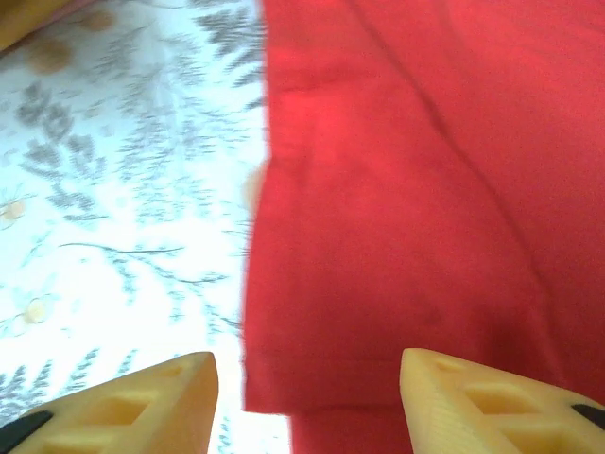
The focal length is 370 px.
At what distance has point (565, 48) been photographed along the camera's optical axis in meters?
0.212

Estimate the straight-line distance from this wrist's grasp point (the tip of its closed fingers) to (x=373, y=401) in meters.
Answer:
0.069

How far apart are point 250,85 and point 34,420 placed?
0.638 ft

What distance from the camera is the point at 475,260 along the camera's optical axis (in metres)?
0.165

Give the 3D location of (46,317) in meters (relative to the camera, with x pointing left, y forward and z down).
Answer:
(0.121, 0.171, 0.042)

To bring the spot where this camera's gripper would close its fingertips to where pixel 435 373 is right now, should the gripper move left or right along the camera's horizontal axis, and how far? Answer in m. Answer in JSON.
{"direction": "right", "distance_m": 0.026}

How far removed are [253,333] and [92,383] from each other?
0.075 meters

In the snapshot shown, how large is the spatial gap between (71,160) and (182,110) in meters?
0.067

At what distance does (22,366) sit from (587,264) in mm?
256

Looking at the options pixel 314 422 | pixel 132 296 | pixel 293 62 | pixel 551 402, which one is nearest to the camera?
pixel 551 402

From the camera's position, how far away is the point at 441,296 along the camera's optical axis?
0.525 feet

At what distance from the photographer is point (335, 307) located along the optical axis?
6.28 inches

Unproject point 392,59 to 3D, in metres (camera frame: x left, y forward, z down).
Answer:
(-0.049, 0.207, -0.095)

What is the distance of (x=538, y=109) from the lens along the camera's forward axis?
195 millimetres

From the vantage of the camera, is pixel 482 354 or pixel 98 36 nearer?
pixel 482 354

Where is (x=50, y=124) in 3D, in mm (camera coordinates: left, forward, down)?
(147, 210, -59)

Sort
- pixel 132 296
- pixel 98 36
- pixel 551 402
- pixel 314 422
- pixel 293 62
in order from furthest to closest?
pixel 98 36
pixel 293 62
pixel 132 296
pixel 314 422
pixel 551 402

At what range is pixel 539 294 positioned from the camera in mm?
158

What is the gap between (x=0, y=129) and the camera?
0.210 m

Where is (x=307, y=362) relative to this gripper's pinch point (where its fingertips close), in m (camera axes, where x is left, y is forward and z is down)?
(0.000, 0.059, 0.021)

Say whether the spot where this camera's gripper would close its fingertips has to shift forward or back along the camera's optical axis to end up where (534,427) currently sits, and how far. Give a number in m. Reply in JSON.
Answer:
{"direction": "back", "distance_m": 0.035}

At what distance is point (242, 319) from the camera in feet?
0.551

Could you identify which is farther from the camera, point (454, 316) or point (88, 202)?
point (88, 202)

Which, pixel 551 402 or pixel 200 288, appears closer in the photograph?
pixel 551 402

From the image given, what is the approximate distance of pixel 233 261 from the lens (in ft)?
0.587

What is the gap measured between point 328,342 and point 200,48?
0.627 feet

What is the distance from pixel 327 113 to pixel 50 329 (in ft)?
0.561
